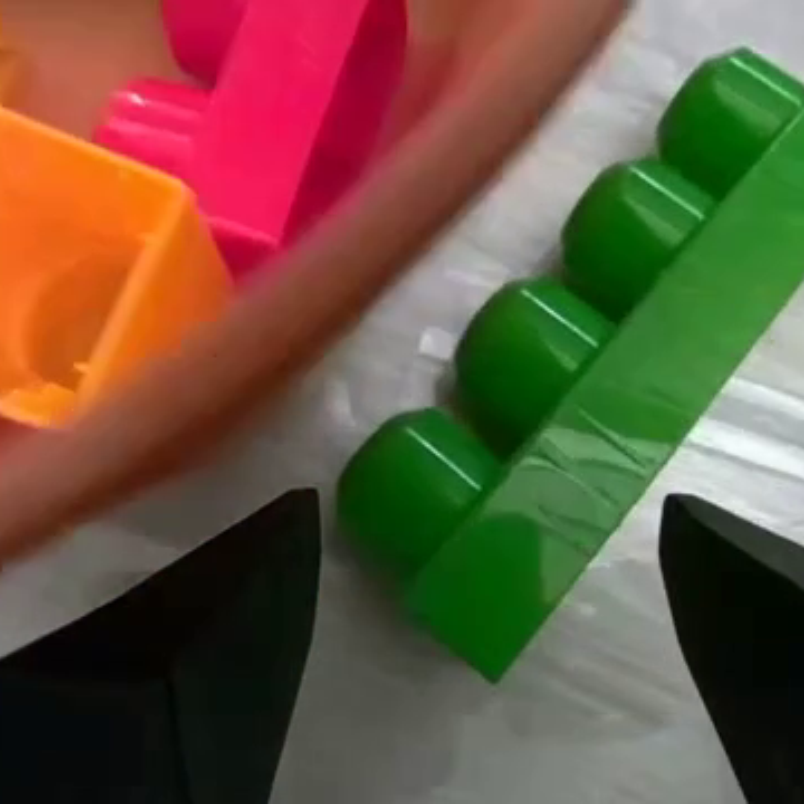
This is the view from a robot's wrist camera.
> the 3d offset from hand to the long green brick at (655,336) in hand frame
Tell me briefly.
The move is 2.8 cm to the right, 2.3 cm up and 2.6 cm forward.
